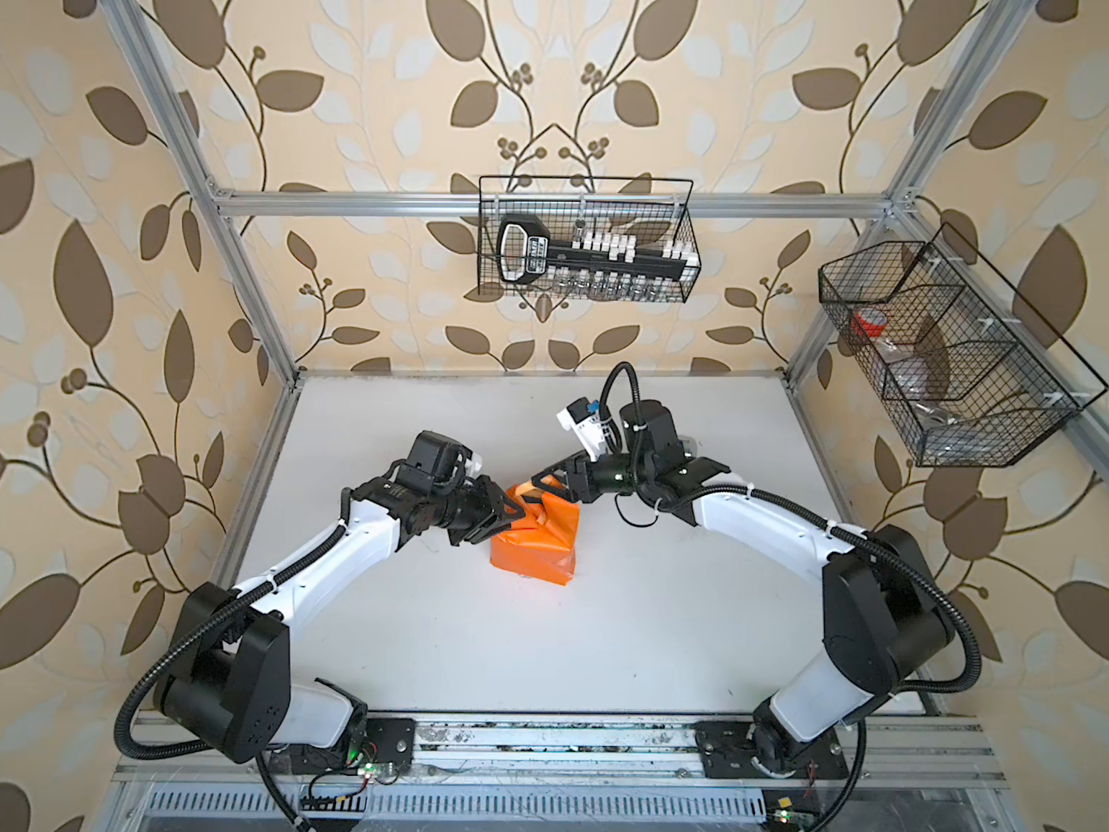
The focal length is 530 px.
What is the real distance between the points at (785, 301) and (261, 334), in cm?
111.8
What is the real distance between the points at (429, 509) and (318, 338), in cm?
70.0
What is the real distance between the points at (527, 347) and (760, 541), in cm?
75.2
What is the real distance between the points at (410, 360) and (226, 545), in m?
0.540
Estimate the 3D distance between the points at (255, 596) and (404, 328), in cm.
80.2
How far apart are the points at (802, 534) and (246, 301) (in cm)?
106.4
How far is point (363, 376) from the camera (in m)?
1.231
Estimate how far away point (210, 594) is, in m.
0.448
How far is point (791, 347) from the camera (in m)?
1.204
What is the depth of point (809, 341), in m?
1.168
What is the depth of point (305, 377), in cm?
124.7
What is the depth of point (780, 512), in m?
0.553
